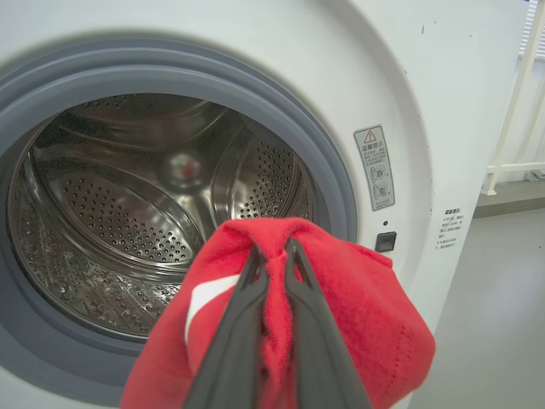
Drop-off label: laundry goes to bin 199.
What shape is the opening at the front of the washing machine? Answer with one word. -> Round
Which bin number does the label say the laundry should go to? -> The label says the laundry should go to bin 199.
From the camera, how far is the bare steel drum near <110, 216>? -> 57.0 centimetres
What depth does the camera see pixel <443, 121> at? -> 22.9 centimetres
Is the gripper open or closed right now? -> Closed, pinching the fabric
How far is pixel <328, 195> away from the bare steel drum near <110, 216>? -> 49.8 centimetres
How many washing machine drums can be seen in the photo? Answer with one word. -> One
